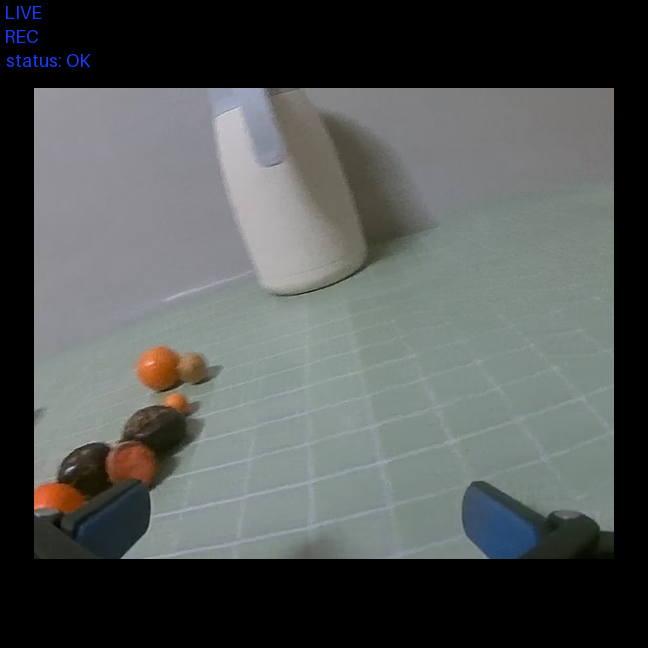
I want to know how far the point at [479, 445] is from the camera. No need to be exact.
roughly 23 cm
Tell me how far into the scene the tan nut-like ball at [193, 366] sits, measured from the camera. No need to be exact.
roughly 39 cm
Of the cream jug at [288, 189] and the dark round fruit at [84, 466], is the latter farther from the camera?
nope
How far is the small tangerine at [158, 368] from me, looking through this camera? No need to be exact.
roughly 40 cm
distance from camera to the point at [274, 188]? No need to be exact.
roughly 48 cm
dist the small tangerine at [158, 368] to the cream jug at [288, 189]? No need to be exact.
roughly 22 cm
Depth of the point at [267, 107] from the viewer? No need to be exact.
roughly 42 cm
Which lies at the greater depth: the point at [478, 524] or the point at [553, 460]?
the point at [553, 460]
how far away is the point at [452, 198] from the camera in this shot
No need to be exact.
roughly 63 cm
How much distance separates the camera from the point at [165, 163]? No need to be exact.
roughly 60 cm
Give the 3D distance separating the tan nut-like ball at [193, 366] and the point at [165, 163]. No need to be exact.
roughly 35 cm
